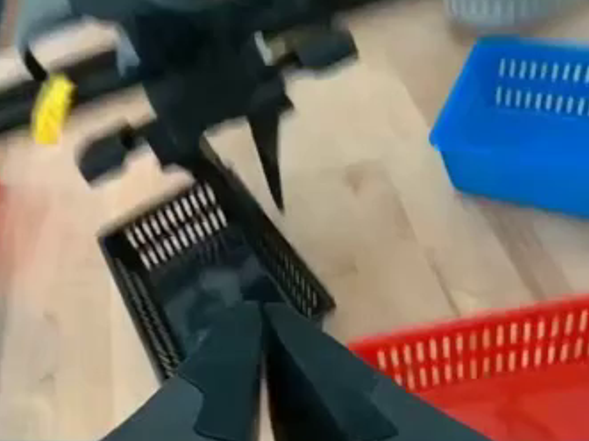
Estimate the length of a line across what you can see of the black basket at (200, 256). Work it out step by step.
Actual span ≈ 11.4 cm
Edges: (128, 306), (282, 235)
Span in the image = √((282 - 128)² + (306 - 235)²) = 170 px
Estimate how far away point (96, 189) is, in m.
0.545
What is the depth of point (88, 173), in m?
0.360
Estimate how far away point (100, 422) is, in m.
0.396
